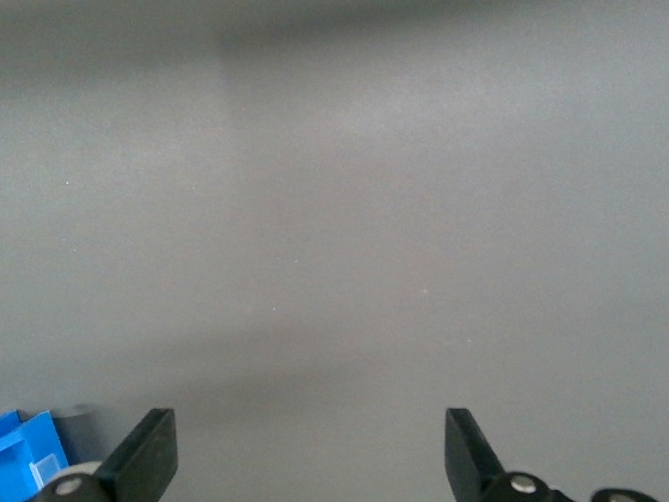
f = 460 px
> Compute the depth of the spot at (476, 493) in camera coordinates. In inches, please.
roughly 4.5 inches
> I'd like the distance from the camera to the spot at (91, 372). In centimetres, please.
roughly 59.3 centimetres
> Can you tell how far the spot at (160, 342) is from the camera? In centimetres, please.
roughly 58.7 centimetres
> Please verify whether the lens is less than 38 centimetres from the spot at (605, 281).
no
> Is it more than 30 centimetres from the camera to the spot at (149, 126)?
yes
